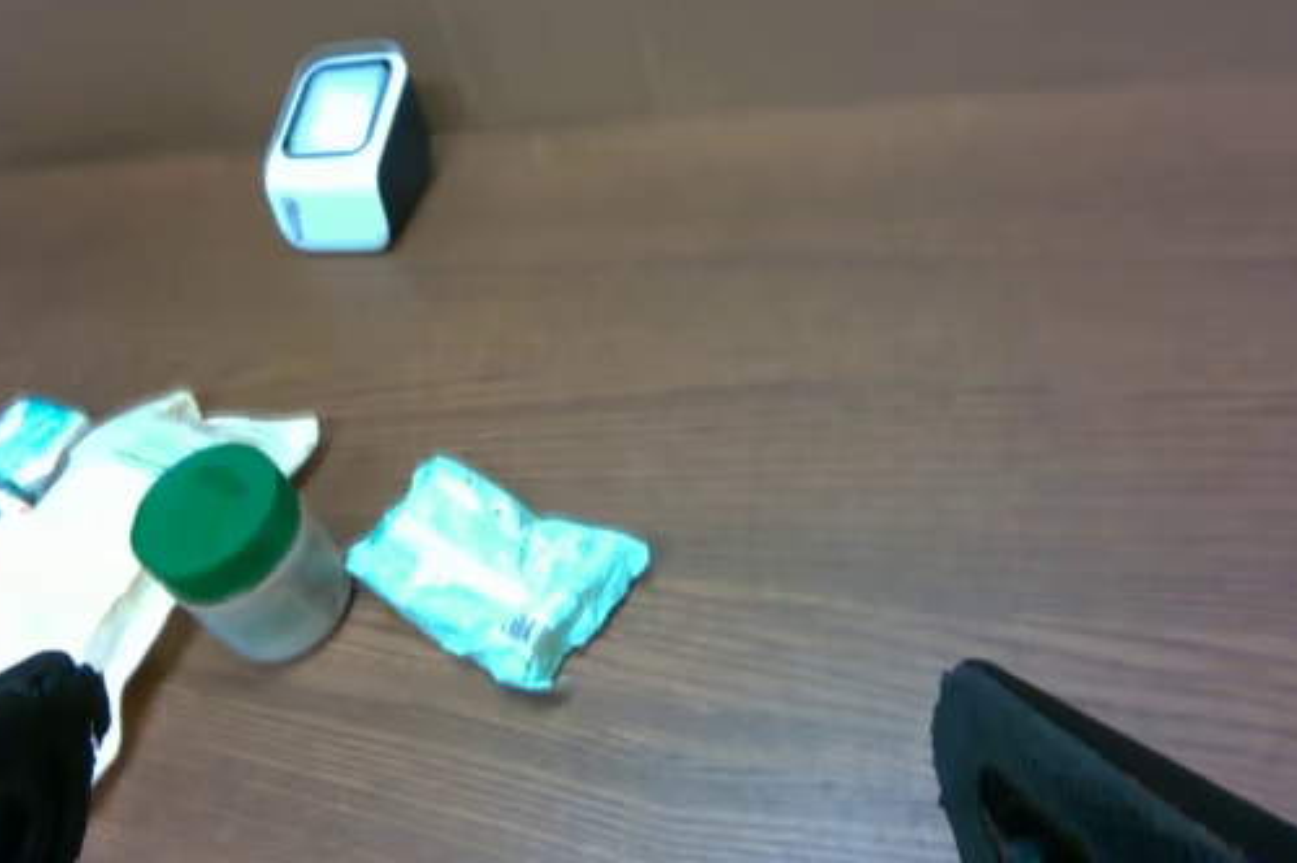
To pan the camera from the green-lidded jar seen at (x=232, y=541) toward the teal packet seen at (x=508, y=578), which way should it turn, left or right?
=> Right
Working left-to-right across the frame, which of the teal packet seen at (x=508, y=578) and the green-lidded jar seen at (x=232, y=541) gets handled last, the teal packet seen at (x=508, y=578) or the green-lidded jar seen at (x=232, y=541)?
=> The teal packet
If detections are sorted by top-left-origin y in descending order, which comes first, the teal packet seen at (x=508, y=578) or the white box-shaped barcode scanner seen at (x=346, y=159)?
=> The teal packet
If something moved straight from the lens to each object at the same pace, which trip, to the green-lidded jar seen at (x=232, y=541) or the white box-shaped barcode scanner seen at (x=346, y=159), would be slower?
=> The white box-shaped barcode scanner
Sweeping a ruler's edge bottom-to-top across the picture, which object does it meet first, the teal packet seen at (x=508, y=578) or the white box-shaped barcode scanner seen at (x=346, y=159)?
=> The teal packet
